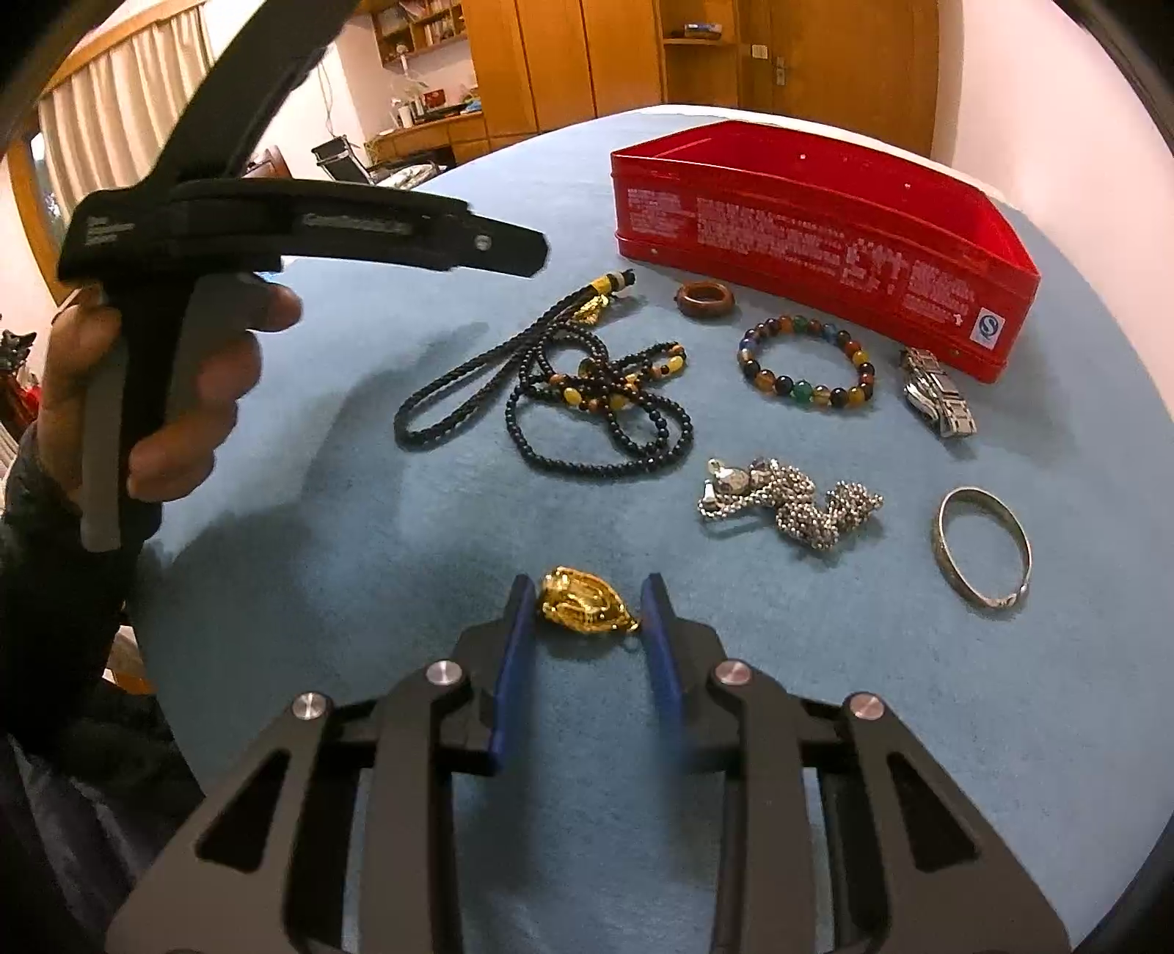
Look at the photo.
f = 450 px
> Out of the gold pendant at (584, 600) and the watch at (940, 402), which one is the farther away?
watch
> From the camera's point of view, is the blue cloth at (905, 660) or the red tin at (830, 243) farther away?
red tin
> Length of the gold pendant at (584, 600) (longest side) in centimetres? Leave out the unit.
2.7
